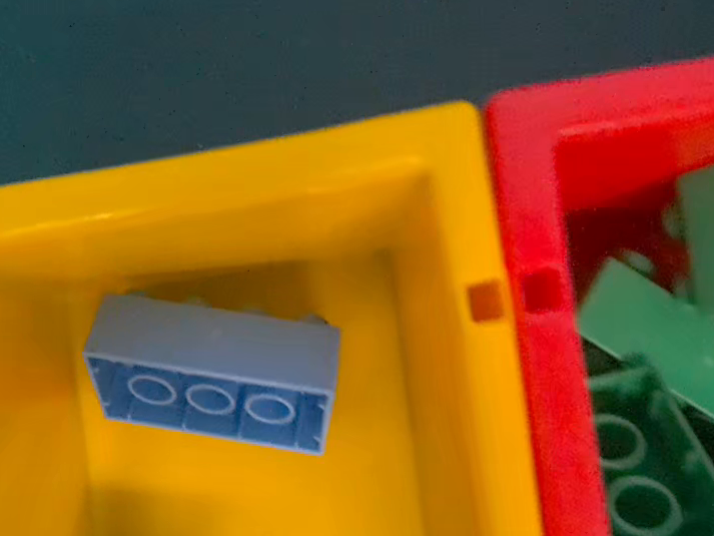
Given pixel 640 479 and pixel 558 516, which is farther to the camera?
pixel 640 479

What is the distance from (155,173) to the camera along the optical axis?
133mm

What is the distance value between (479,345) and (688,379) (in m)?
0.072

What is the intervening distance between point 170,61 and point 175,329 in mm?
88

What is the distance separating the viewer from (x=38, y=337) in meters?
0.173

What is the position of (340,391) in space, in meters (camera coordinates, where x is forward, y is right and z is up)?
(0.201, -0.006, -0.035)

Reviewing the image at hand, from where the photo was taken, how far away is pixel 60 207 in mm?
131

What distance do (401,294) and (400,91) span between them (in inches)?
2.41

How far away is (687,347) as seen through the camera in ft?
0.562

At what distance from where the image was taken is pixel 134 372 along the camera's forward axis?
17.2cm

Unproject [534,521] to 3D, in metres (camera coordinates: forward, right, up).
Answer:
(0.123, 0.031, -0.043)

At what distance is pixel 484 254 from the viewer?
13.0 cm

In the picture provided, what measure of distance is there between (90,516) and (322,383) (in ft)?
0.284

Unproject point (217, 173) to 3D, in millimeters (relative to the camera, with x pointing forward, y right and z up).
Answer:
(134, -29, 17)

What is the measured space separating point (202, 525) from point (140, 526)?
19mm

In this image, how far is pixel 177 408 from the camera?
18.3 cm

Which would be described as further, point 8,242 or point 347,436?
point 347,436

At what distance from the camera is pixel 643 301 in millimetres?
173

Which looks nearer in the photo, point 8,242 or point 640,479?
point 8,242

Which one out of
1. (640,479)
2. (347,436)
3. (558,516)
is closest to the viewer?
(558,516)

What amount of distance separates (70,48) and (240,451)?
0.436 feet

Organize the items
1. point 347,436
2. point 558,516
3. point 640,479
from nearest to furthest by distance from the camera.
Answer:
point 558,516 → point 640,479 → point 347,436

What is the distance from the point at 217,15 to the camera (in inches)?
8.54
